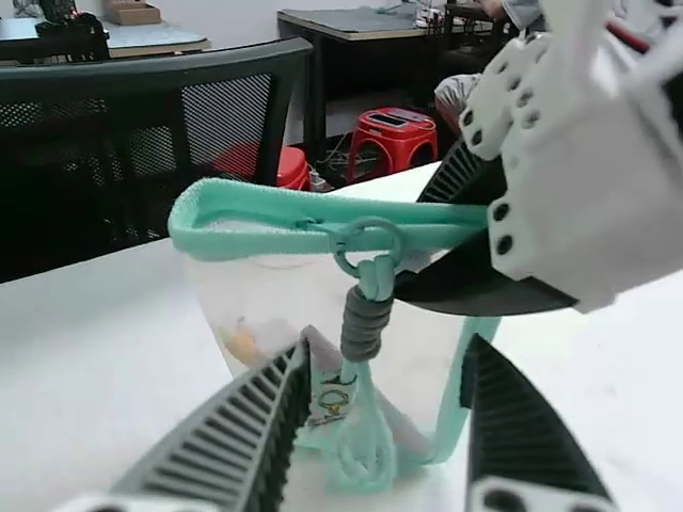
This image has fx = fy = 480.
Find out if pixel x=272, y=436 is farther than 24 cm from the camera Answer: No.
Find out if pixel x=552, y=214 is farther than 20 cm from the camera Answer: No.
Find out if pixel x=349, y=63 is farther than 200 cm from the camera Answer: Yes.
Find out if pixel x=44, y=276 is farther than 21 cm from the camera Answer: Yes.
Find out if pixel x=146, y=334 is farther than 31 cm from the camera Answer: Yes.
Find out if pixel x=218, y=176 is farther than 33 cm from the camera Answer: Yes.
